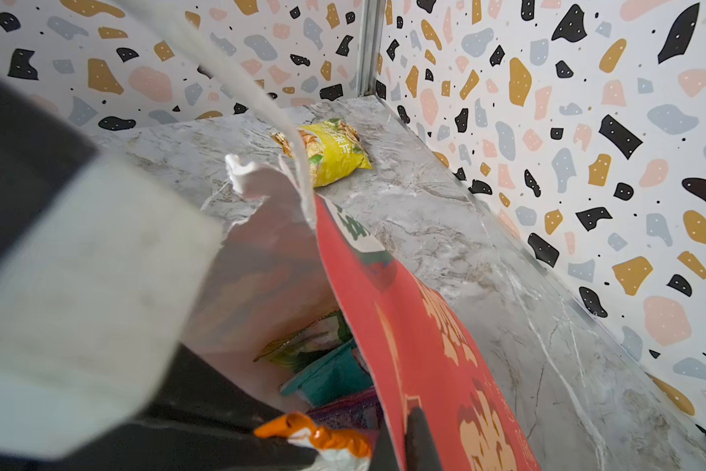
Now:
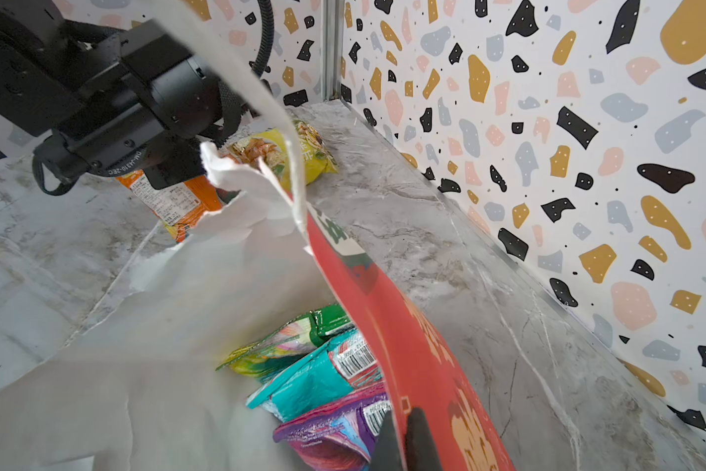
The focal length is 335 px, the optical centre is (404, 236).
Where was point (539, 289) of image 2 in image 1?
[568, 297]
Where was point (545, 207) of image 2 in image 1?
[579, 215]
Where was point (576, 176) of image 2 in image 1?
[615, 185]
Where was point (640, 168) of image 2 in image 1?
[685, 182]
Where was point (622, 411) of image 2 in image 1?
[650, 426]
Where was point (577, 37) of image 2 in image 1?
[627, 45]
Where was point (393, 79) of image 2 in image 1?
[430, 78]
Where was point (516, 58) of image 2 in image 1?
[561, 63]
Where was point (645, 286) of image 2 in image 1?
[681, 302]
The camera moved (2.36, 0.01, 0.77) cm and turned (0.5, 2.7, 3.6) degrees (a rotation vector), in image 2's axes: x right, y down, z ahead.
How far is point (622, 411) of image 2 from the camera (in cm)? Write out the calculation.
In image 1: (650, 426)
Lens distortion: small, but non-square pixels can throw off triangulation
Estimated depth ≈ 39.3 cm
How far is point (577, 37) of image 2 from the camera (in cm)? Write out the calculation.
In image 1: (627, 45)
Lens distortion: small, but non-square pixels can throw off triangulation
Estimated depth ≈ 38.0 cm
